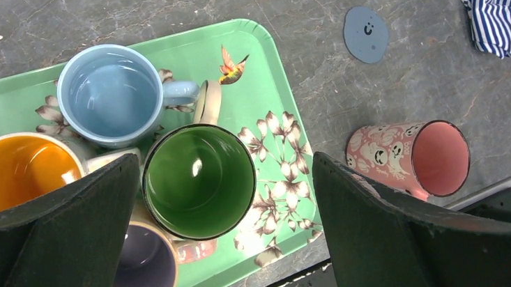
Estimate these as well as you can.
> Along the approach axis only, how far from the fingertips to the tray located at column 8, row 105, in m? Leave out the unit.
0.139
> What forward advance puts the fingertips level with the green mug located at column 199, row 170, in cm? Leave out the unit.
10.5
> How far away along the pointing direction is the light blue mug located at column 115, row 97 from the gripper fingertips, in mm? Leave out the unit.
164
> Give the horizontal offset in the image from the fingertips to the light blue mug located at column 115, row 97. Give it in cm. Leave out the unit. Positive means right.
-12.8
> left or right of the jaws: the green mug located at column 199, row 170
left
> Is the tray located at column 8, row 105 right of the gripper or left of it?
left
